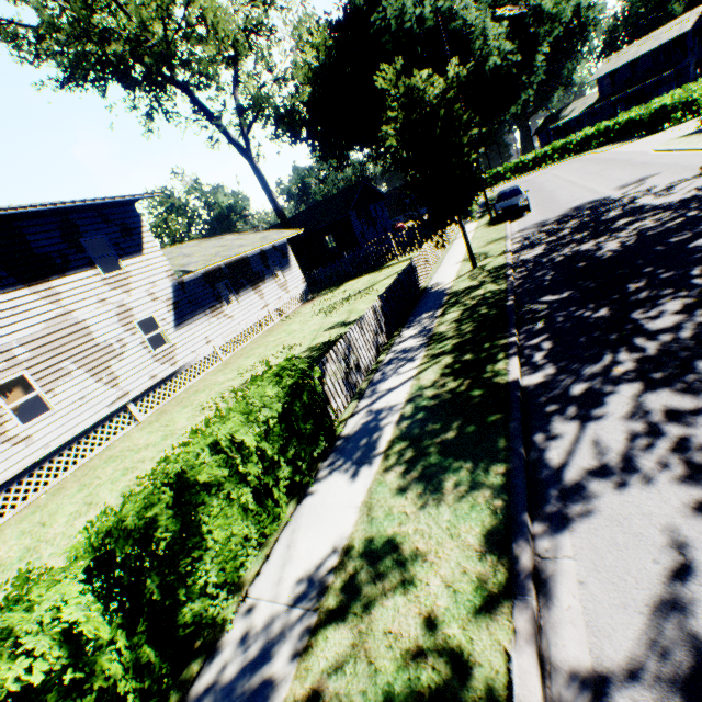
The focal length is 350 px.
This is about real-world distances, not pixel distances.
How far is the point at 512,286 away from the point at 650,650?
9.22 meters

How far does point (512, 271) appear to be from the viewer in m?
11.9

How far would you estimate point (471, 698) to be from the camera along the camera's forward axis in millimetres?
2652

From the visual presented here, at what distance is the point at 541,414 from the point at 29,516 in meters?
13.3

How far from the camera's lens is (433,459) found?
5.15 m

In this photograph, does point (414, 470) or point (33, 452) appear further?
point (33, 452)

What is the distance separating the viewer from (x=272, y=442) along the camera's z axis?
17.7 ft

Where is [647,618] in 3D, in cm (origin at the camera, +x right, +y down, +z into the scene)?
(232, 209, 274)

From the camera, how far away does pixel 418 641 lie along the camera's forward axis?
313 cm

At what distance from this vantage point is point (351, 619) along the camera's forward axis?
354 cm

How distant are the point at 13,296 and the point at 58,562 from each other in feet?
29.3

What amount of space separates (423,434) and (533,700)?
3.44m

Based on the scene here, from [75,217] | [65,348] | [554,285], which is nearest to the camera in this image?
[554,285]

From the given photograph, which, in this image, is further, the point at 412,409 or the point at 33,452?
the point at 33,452

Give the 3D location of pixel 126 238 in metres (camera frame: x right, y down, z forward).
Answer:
(-9.55, -4.78, 14.94)

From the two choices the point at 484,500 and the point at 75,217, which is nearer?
the point at 484,500

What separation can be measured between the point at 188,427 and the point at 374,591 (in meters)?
9.23

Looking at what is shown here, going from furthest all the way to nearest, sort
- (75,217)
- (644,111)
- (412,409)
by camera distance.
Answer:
1. (644,111)
2. (75,217)
3. (412,409)

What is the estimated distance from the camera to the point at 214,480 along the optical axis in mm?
4379

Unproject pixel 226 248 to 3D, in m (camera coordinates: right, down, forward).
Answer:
(-7.28, -5.99, 20.52)

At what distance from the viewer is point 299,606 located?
3.91 metres

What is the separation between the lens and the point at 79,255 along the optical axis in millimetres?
13234

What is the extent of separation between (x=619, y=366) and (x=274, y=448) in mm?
5526
